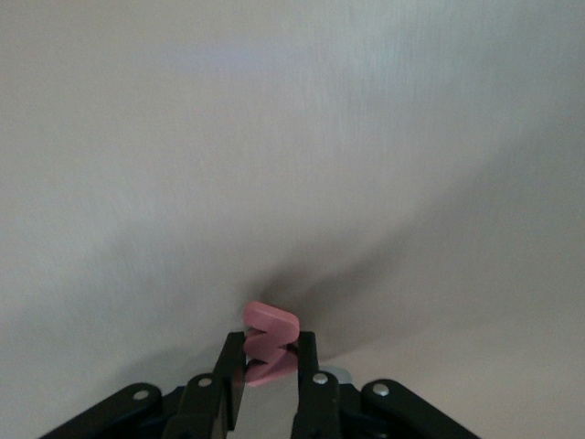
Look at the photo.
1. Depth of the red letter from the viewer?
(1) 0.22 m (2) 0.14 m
2
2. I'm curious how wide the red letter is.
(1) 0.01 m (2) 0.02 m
2
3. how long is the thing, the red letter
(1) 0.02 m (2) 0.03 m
2
